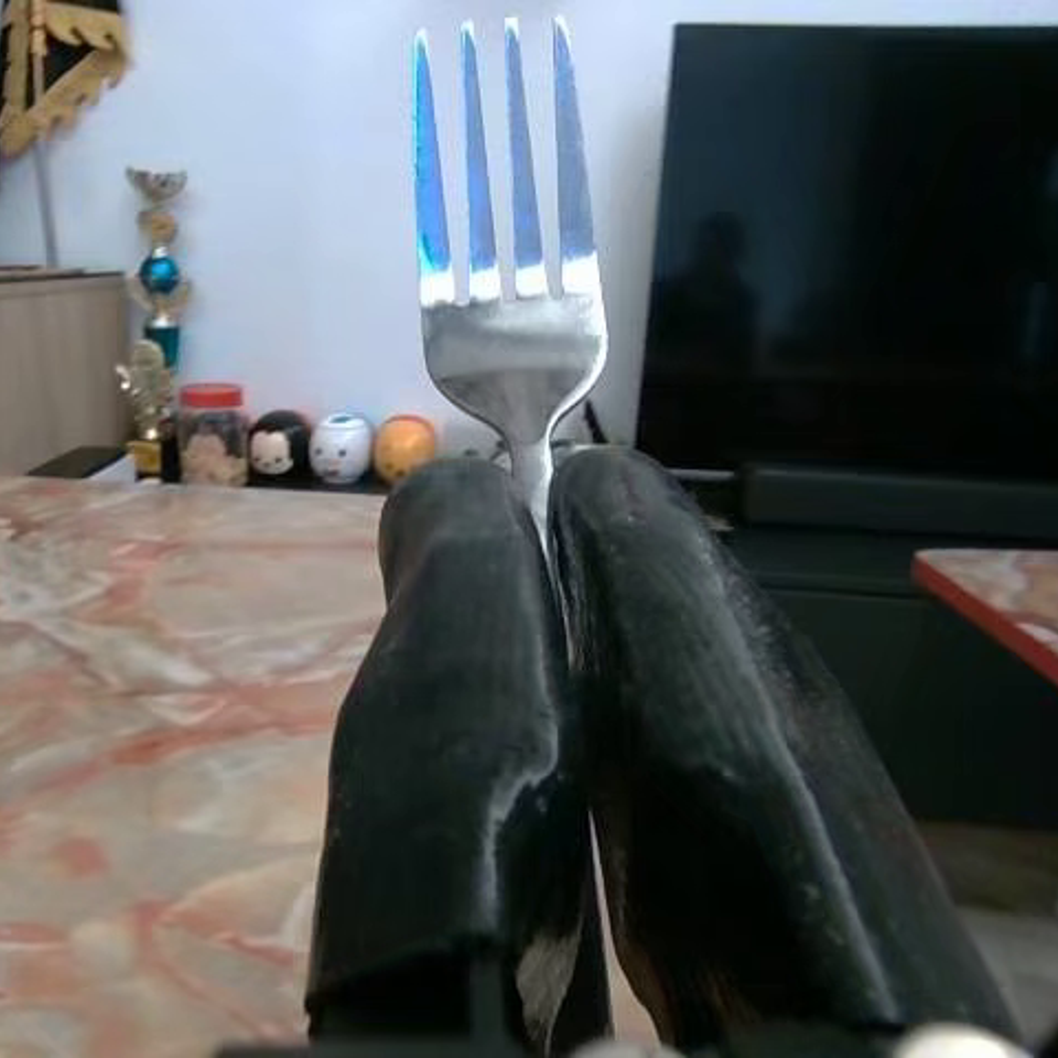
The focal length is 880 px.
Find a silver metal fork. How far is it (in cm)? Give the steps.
Pixel: (519, 358)
Opposite edges: (419, 288), (599, 272)
Size in the image = √((599 − 419)² + (288 − 272)²) = 181 px
Physical size ≈ 2.4 cm
Distance = focal length × physical size / size in the image = 880 × 2.4 / 181 = 11.7 cm
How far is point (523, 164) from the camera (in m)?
0.130
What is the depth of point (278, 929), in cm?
29.7
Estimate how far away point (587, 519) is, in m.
0.084
